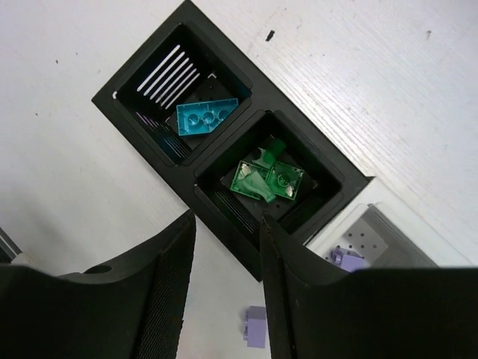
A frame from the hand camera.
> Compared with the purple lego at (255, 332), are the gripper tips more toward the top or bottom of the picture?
Top
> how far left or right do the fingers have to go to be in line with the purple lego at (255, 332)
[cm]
Right: 2.3 cm
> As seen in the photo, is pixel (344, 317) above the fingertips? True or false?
False
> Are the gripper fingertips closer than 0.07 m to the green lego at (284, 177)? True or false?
False
